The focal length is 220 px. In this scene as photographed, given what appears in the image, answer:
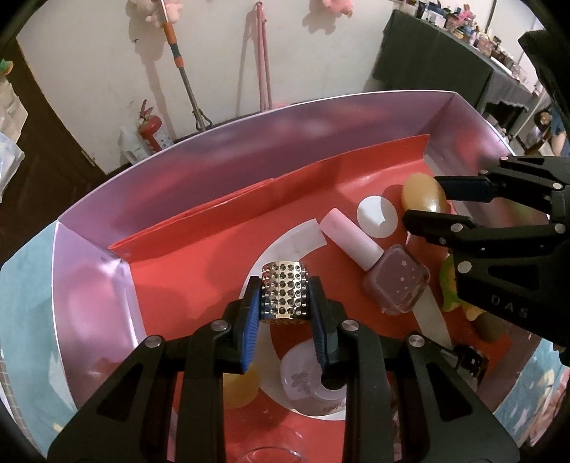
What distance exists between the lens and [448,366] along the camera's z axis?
0.153 ft

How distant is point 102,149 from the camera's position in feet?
2.800

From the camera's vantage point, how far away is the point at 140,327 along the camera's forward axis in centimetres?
11.5

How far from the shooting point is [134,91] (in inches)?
27.56

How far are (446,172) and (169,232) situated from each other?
240mm

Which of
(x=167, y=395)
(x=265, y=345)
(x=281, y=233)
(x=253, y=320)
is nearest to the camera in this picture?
(x=167, y=395)

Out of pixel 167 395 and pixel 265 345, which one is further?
pixel 265 345

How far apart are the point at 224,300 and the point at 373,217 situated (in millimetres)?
114

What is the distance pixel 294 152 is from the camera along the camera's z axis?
0.411 feet

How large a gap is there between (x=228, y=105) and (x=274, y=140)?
1.135m

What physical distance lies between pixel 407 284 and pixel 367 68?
1472 millimetres

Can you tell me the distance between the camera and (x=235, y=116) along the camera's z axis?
3.653ft

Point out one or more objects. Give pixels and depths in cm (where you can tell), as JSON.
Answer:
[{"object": "ball", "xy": [422, 192], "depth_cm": 13.0}, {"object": "dark bottle", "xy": [470, 360]}, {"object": "pink nail-polish bottle", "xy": [378, 264], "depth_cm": 11.6}, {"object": "silver studded cylinder", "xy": [284, 298], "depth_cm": 10.2}, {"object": "pink box", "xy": [249, 167], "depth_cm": 12.2}, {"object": "pale lilac round case", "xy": [314, 385], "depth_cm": 8.5}]

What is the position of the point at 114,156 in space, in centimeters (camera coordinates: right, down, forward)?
(-96.8, -40.5, 94.4)

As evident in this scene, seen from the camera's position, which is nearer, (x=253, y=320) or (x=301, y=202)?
(x=253, y=320)

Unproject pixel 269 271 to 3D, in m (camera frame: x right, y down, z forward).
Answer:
(-0.007, 0.023, 0.111)

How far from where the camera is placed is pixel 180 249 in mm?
136

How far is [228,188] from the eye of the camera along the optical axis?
0.128 metres
